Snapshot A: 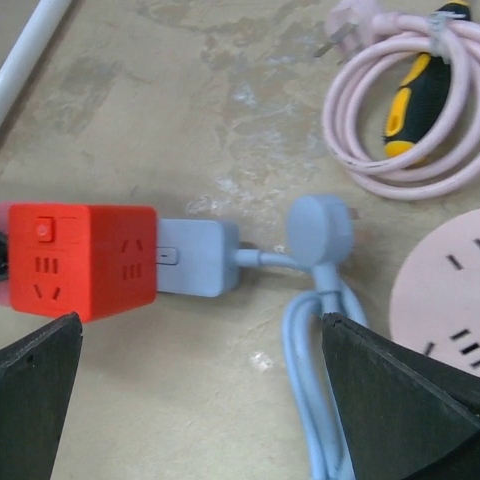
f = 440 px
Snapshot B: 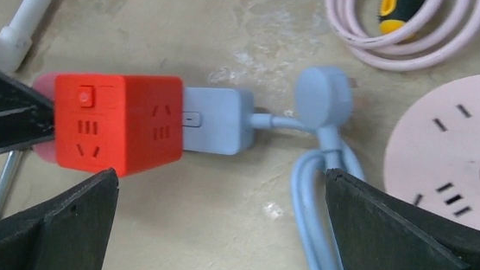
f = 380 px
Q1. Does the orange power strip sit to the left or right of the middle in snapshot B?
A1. left

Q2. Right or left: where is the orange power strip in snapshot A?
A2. left

